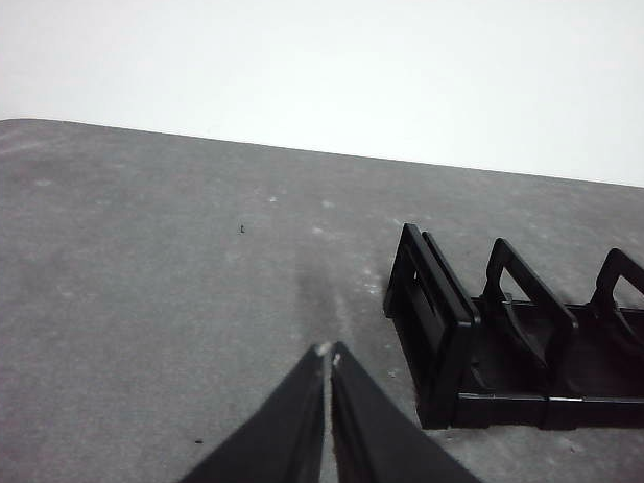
- How far does the point at 342,47 lie from the point of view of this shot?
- 64.8 cm
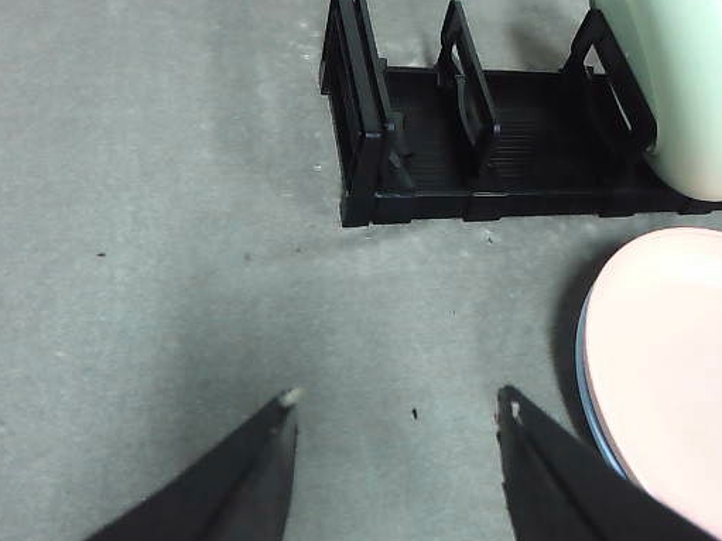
- How far does the point at 133,459 lie from the point of view of this shot?
- 29.0 cm
